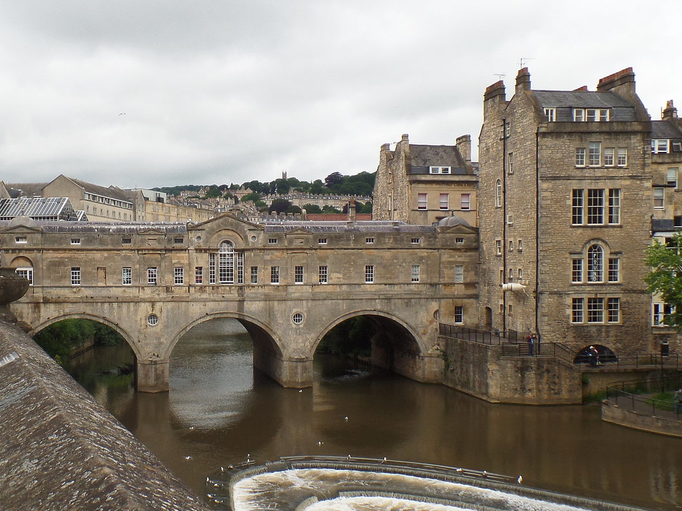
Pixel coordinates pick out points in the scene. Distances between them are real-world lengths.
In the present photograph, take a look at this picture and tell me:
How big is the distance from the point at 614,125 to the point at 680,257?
31.8 feet

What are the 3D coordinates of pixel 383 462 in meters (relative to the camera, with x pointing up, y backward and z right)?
(-7.63, -24.36, 1.56)

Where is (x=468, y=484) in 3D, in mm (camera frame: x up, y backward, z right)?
(-7581, -21919, 4220)

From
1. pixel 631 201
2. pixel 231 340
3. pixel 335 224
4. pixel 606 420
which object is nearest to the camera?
pixel 606 420

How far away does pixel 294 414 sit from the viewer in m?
32.0

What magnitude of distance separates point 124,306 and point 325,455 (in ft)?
51.3

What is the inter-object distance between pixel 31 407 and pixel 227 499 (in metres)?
16.5

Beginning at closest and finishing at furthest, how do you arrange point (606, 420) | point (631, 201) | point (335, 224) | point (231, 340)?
point (606, 420), point (631, 201), point (335, 224), point (231, 340)

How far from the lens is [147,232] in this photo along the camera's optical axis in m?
35.8

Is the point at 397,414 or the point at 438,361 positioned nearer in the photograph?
the point at 397,414

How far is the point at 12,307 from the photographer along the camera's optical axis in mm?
33273

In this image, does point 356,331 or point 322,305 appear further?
point 356,331

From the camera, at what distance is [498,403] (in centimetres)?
3278

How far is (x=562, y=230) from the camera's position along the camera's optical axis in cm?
3480

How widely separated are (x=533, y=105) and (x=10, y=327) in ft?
102

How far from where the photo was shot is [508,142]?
37.9 metres

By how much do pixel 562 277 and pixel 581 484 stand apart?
14.9 meters

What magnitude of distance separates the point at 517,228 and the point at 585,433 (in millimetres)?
12540

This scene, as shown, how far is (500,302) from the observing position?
38.1 m

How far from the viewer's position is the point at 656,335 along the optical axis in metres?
35.7

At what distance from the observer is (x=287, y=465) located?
78.5 ft

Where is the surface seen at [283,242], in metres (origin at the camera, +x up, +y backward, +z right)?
(0.72, -37.39, -3.25)

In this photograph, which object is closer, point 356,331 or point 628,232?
point 628,232
